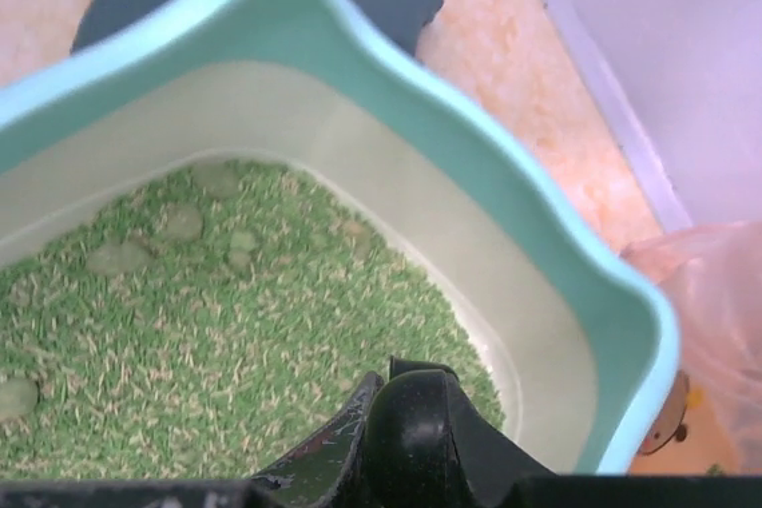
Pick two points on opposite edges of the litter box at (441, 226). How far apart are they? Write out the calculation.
Physical span ~ 26.9 cm
Opposite edges: (34, 76), (671, 312)
Span in the image = sqrt((671 - 34)**2 + (312 - 76)**2) = 679 px
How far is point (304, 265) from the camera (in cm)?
34.5
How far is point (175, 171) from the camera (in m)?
0.323
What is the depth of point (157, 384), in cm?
29.4
